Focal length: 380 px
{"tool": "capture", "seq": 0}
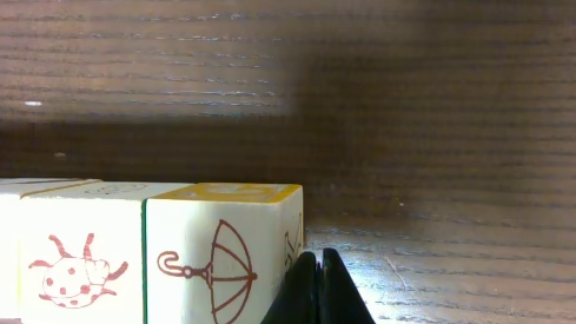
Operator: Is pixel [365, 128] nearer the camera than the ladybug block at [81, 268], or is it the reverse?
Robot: The ladybug block at [81, 268].
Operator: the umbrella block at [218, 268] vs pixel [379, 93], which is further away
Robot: Pixel [379, 93].
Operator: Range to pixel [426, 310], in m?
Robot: 0.113 m.
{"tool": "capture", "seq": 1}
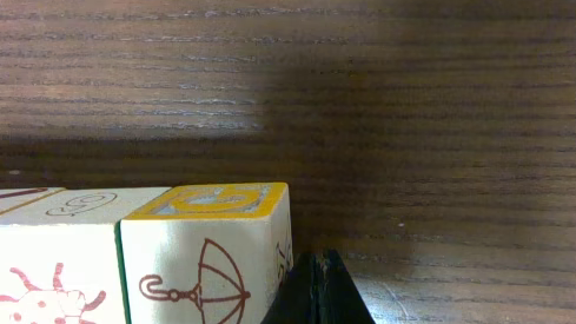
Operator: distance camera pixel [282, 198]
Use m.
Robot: 0.089 m.
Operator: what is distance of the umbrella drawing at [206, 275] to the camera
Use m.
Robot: 0.074 m.
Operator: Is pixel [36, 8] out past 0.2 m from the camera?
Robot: No.
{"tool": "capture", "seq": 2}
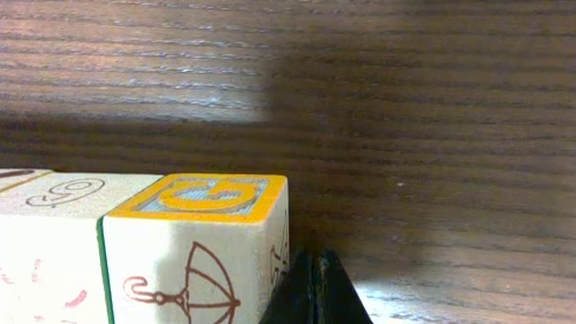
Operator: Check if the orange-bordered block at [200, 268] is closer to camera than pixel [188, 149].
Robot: Yes.
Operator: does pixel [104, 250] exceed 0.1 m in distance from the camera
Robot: No.
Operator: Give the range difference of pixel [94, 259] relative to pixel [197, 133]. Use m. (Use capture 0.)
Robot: -0.030 m.
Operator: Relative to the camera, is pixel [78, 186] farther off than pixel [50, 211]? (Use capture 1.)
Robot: Yes.
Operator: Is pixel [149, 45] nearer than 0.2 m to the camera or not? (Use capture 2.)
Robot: Yes.
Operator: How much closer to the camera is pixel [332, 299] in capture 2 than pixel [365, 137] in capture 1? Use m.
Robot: 0.023 m.
